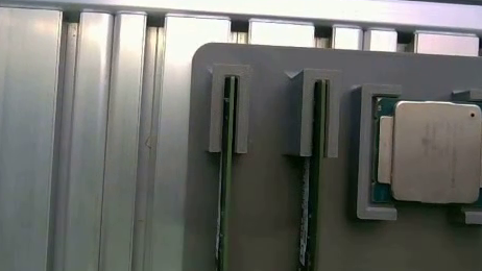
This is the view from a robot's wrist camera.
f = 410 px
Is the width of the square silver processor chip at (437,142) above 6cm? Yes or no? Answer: No.
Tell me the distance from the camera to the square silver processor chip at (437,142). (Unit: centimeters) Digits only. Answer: 17.2
